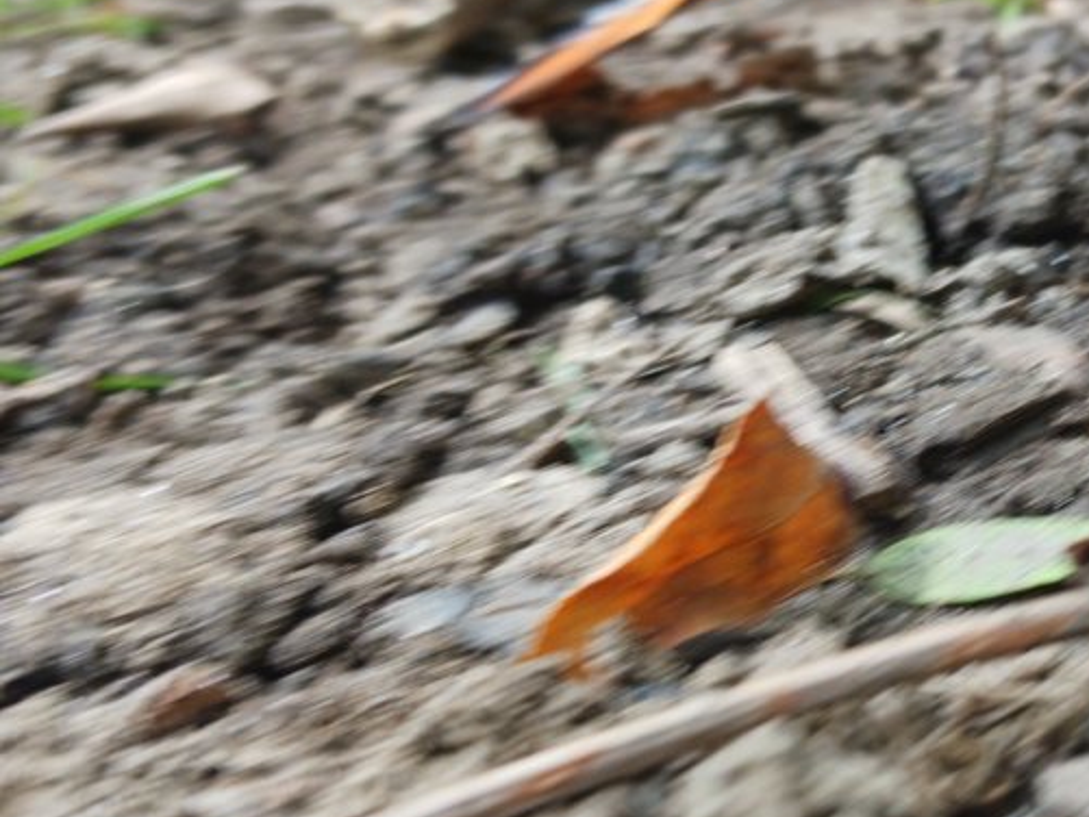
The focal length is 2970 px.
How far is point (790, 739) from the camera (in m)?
0.172
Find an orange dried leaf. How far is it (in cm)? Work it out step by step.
Position in the image: (716, 546)
Endpoints: (524, 657), (833, 472)
Size in pixels = √((833 - 524)² + (657 - 472)²) = 360 px
True size ≈ 2.2 cm
Depth = focal length · true size / size in pixels = 2970 · 2.2 / 360 = 18.2 cm
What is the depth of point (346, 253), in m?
0.241
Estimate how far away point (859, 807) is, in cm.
16.8
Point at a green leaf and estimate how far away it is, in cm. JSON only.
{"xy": [996, 557], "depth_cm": 18.9}
